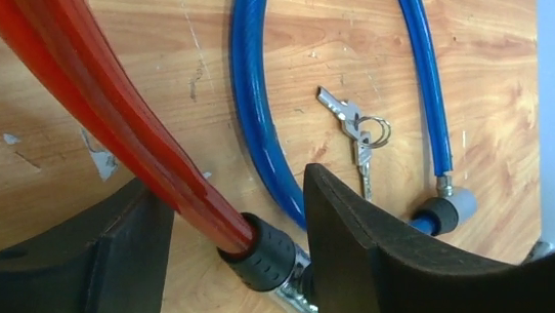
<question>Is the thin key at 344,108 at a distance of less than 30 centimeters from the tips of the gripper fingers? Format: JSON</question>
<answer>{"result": true}</answer>
